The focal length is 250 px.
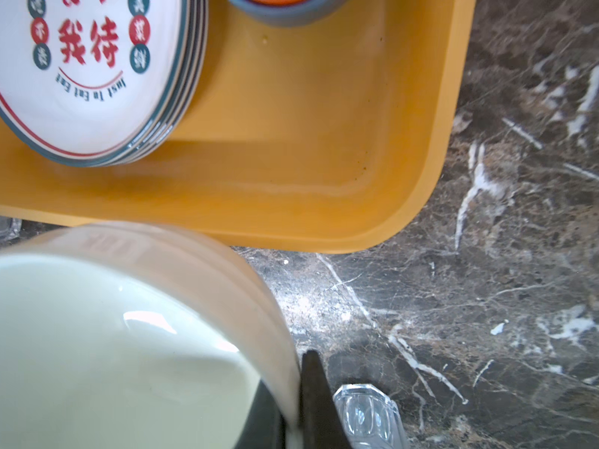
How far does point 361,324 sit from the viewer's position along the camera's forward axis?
0.218 m

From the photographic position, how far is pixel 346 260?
0.209 metres

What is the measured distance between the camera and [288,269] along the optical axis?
8.68 inches

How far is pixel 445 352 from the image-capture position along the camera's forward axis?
208mm

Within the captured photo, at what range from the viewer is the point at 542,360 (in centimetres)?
19.4

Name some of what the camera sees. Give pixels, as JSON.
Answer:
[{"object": "bowl", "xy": [90, 350]}]

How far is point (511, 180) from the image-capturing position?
0.174m

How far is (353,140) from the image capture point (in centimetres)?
18.5

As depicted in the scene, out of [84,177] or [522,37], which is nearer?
[522,37]

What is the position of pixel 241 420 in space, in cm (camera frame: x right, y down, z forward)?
(-2.6, 8.1, 11.1)

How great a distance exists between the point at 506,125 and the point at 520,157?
0.072 ft

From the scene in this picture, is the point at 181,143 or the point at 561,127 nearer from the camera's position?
the point at 561,127

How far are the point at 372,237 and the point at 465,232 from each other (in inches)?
4.07

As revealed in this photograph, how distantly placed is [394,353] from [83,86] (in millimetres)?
322

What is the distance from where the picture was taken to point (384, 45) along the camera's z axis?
16.9cm

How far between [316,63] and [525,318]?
0.233 meters

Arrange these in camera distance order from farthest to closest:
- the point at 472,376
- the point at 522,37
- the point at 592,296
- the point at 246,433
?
the point at 472,376
the point at 592,296
the point at 522,37
the point at 246,433

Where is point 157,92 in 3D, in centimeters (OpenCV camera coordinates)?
(-9.3, -8.1, 16.1)
